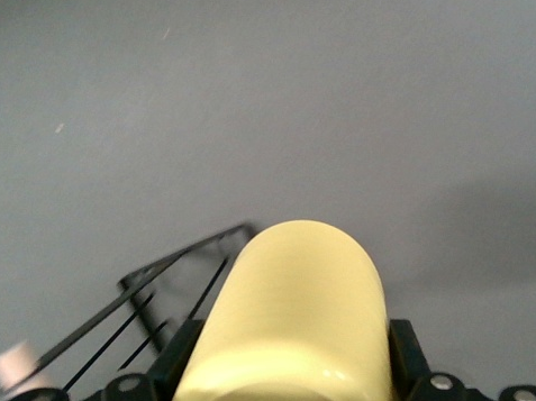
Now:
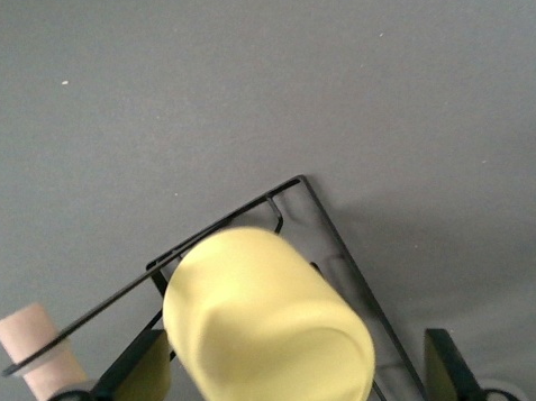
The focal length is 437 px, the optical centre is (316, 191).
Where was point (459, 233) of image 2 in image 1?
hidden
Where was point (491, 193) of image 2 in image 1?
[388, 263]
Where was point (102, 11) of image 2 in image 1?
[89, 78]
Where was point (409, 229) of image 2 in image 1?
hidden
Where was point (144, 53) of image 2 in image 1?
[121, 116]
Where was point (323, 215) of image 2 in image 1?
hidden
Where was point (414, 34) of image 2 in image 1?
[337, 131]
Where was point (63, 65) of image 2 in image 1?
[55, 117]
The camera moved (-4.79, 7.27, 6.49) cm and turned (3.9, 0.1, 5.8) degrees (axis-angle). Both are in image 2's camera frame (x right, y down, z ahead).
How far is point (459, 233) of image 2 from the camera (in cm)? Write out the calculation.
In image 1: hidden, so can't triangulate
Estimated depth ≈ 28.3 cm
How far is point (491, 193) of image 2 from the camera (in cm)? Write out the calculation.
In image 1: (388, 263)
Lens distortion: small
With the camera's turn undone = (388, 263) rotated by (-3.9, -0.1, -5.8) degrees = (397, 286)
Parallax in x = 397 − 491 = -94 px
Pixels from centre = 397 − 316 = 81 px
Depth = (focal length × move right − pixels from centre × move ahead) / parallax = (437 × (-4.79) − 81 × 6.49) / (-94) = (-2093.23 − 525.69) / (-94) = -2618.92 / (-94) = 27.9 cm
